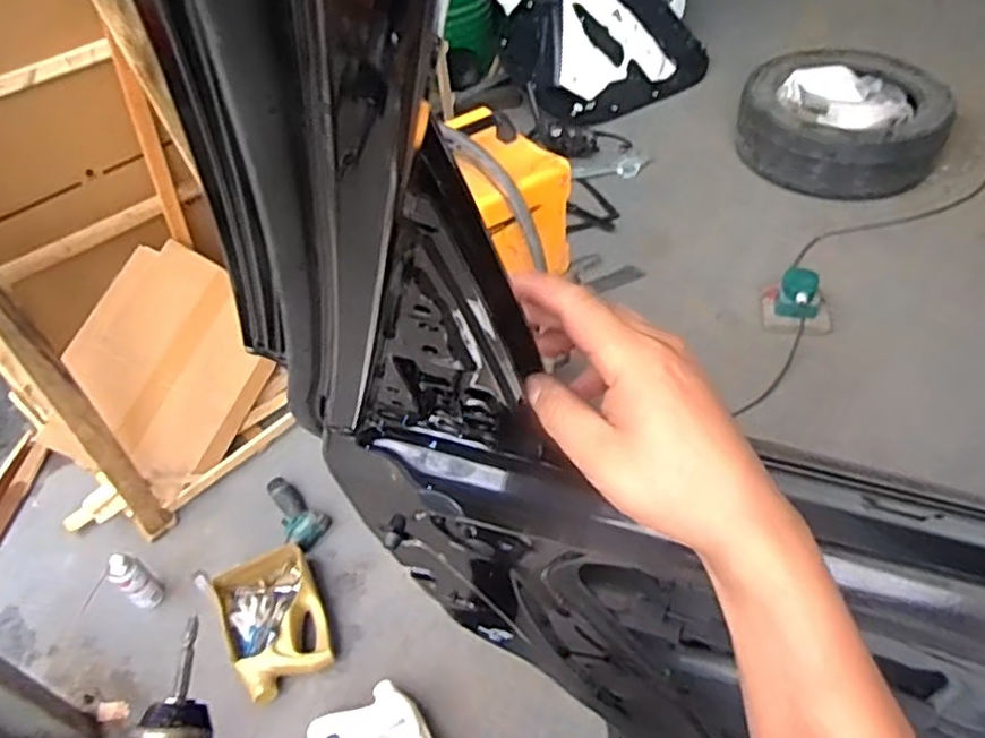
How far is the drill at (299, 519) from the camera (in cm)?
176.3
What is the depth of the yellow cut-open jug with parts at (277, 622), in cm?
157.6
